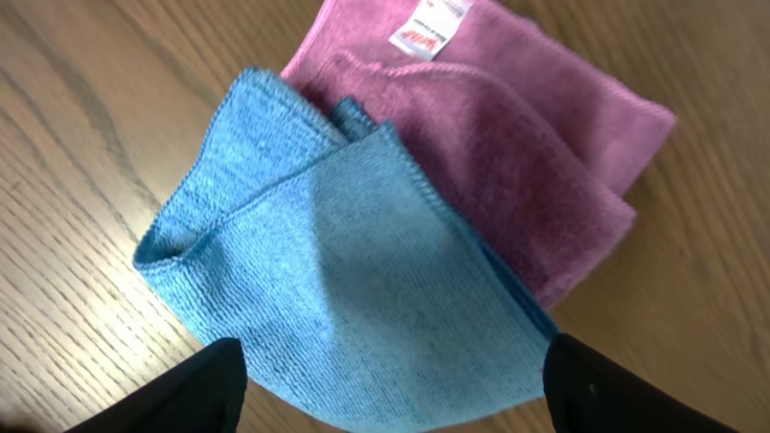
Prompt: Suppose a half-photo thumbnail must include the part of the purple cloth at (533,138). Which half, left or right, should it show?
Response: right

Prompt: Would a gripper entering from the right border of the photo reach the purple cloth at (533,138) sooner than one entering from the left border?
Response: yes

